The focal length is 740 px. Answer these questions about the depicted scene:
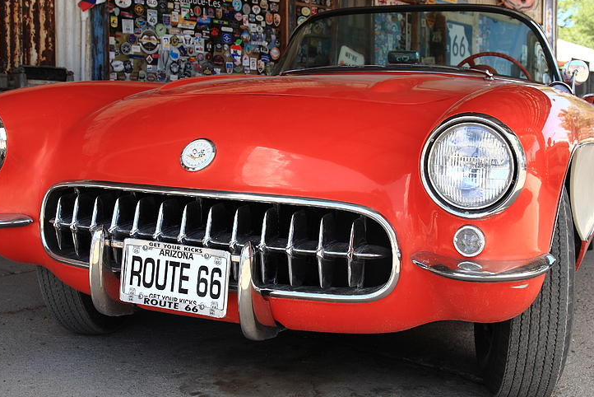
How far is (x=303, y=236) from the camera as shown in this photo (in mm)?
2049

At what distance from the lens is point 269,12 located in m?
7.35

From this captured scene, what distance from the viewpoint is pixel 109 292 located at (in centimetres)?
220

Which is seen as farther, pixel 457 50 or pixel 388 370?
pixel 457 50

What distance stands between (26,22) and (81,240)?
3.48 metres

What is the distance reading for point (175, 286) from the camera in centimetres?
207

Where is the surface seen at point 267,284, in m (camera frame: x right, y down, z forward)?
(-0.08, 0.24, 2.03)

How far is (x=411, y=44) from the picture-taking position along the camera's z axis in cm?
333

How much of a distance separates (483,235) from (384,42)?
1.59m

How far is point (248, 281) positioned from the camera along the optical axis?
1953mm

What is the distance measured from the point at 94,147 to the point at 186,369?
81 centimetres

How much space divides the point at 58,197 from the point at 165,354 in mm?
704

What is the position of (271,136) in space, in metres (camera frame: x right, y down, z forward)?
(-0.07, -0.18, 2.08)

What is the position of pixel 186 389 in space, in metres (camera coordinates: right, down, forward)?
(-0.35, 0.60, 2.30)

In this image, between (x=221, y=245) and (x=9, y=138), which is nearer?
(x=221, y=245)

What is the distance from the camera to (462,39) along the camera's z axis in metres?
3.79

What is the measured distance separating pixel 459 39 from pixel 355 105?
1784 mm

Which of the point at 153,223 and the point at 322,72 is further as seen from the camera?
the point at 322,72

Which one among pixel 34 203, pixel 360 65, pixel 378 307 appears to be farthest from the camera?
pixel 360 65

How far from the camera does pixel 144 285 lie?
2112 millimetres

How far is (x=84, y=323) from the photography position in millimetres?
2713

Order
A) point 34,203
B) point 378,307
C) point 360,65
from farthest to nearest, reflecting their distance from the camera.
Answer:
point 360,65 → point 34,203 → point 378,307

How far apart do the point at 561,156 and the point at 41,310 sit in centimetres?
225
